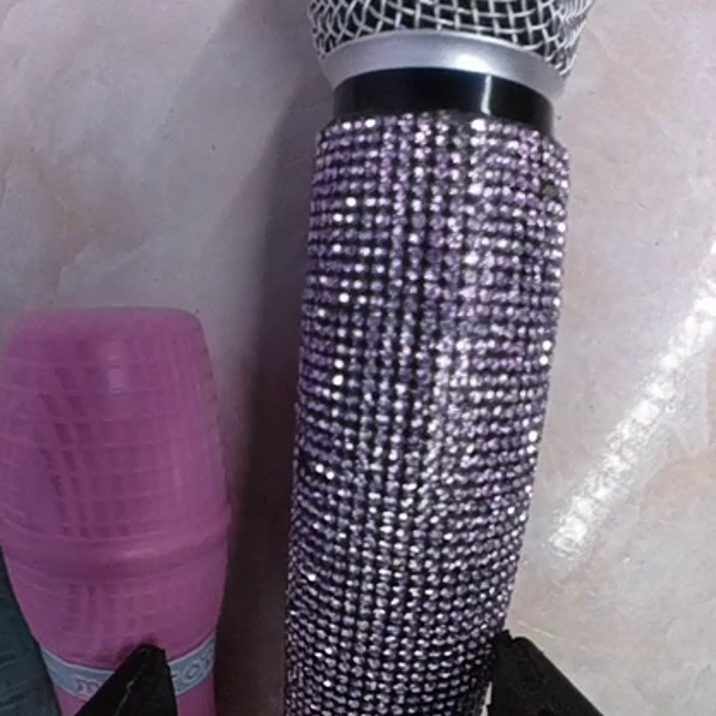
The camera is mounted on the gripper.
Prompt: how far forward must the claw go to be level with the pink microphone at (109,457)
Response: 1.2 cm

Prompt: Going by the picture from the wrist, should the gripper shift up or shift down to point at the pink microphone at (109,457)?
Response: up

Prompt: is the pink microphone at (109,457) on the gripper's right side
Write 1 for yes and 0 for no.
Response: 0

